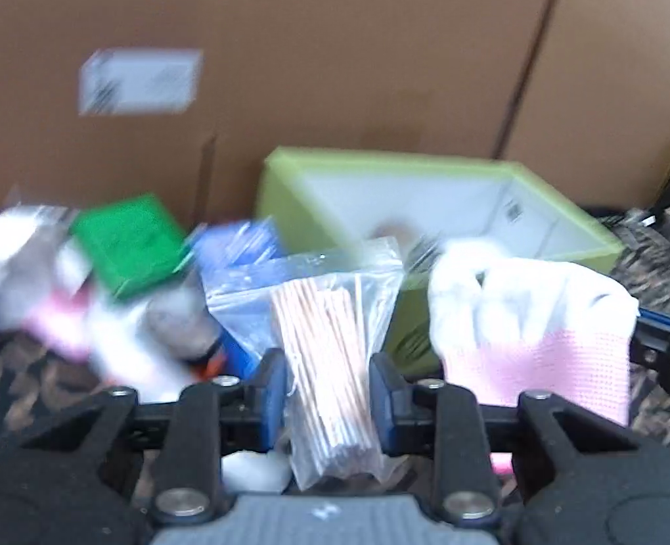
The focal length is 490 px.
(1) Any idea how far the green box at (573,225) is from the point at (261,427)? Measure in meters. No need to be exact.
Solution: 0.42 m
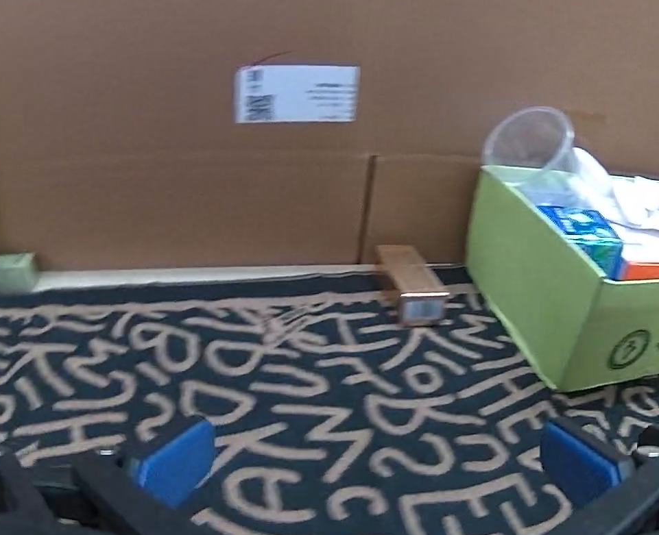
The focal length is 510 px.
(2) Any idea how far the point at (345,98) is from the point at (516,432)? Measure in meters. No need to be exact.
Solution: 0.25 m
